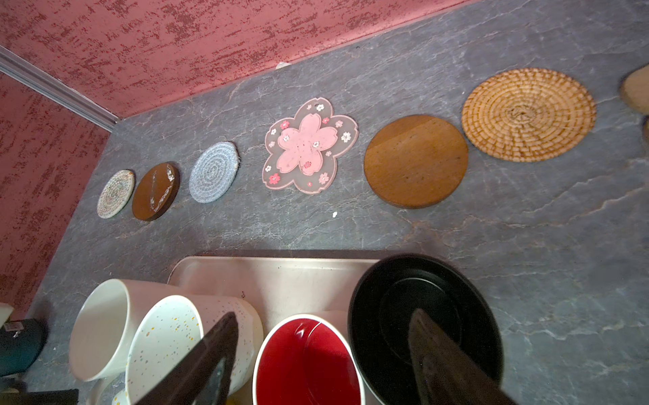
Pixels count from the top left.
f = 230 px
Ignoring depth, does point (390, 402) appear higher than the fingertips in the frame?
No.
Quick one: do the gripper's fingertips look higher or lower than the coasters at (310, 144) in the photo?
The gripper's fingertips are lower in the photo.
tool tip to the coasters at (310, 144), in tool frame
It's 16 millimeters to the left, 4 millimeters up and 269 millimeters forward.
